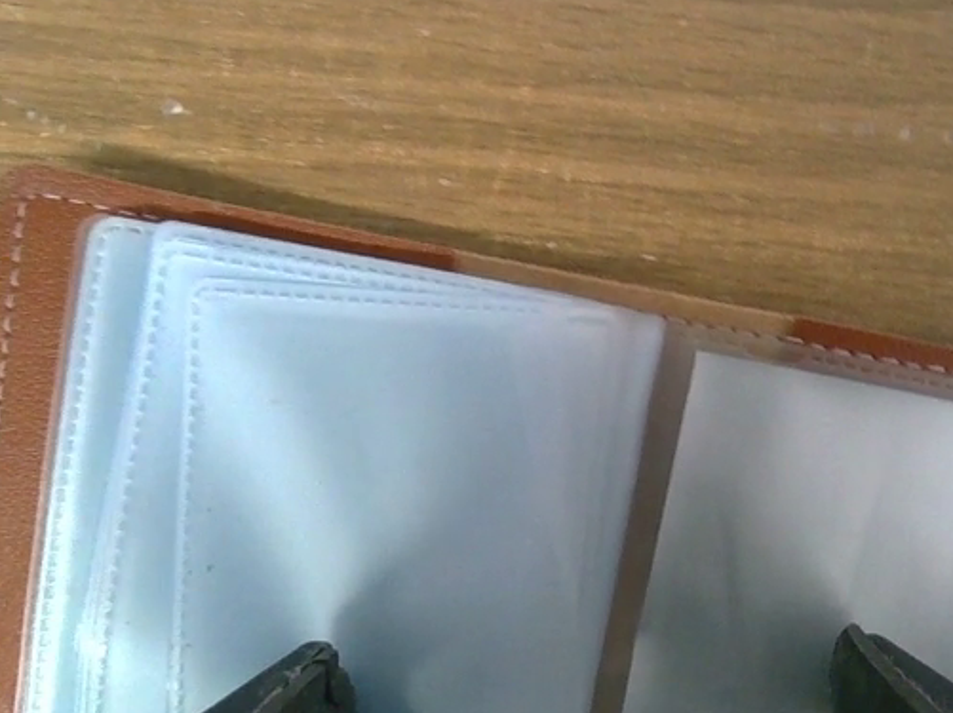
[INFO] end effector lateral offset to the brown card holder at <44, 206>: left by 76 mm
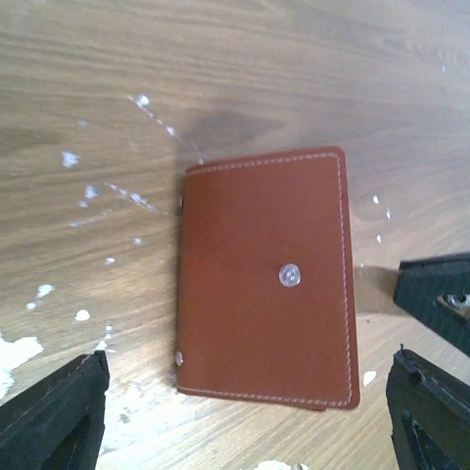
[INFO] end effector lateral offset to the brown card holder at <267, 325>: right by 9 mm
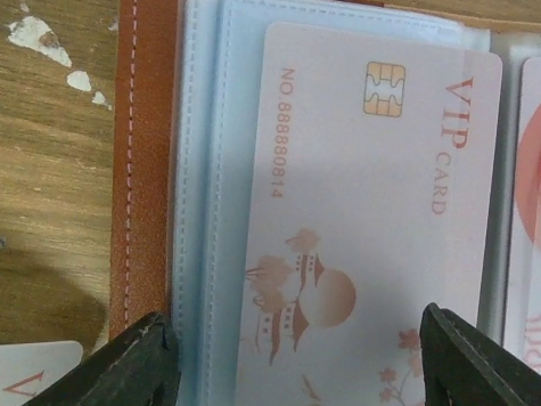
[INFO] end effector lateral offset to the whitish VIP card at <376, 139>: right by 15 mm
